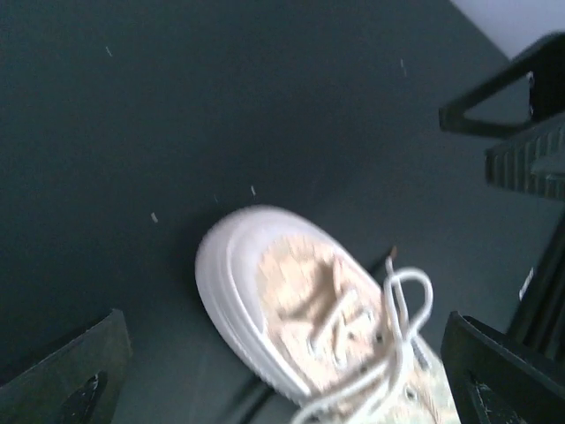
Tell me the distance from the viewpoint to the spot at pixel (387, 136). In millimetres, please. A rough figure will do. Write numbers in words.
three hundred sixty millimetres
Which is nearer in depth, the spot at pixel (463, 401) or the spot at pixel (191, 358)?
the spot at pixel (463, 401)
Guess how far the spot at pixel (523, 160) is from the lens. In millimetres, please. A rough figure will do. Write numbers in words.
one hundred thirty-six millimetres
